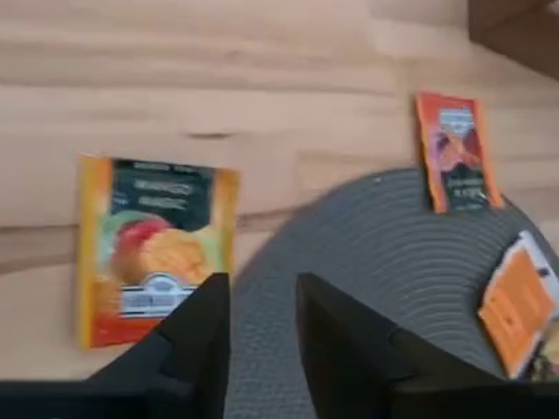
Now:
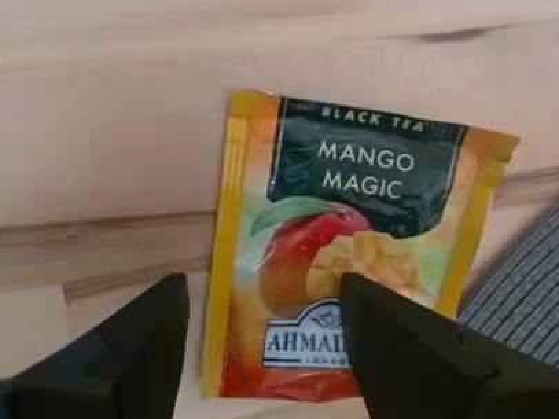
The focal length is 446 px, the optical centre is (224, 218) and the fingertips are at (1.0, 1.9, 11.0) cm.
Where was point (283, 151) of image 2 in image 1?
[113, 186]
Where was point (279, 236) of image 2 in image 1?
[119, 235]
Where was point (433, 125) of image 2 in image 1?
[198, 172]
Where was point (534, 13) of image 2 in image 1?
[252, 129]
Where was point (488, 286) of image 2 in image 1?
[250, 275]
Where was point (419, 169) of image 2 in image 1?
[193, 193]
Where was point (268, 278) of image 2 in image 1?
[117, 261]
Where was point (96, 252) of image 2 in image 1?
out of view
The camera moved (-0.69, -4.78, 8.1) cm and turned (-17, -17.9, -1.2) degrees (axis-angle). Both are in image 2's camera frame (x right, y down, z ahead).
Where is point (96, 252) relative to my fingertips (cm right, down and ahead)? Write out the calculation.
Same point in image 1: out of view, so can't triangulate
Depth: about 9.9 cm
Right of the camera = (x - centre x) * depth / focal length = (96 - 224) * 9.9 / 446 = -2.8 cm
Down from the camera = (y - centre y) * depth / focal length = (252 - 218) * 9.9 / 446 = 0.8 cm
From the fingertips = (right, down, depth) - fingertips = (-2.8, 0.8, 9.9) - (1.0, 1.9, 11.0) = (-3.8, -1.1, -1.1) cm
Is that point where the fingertips would close? maybe
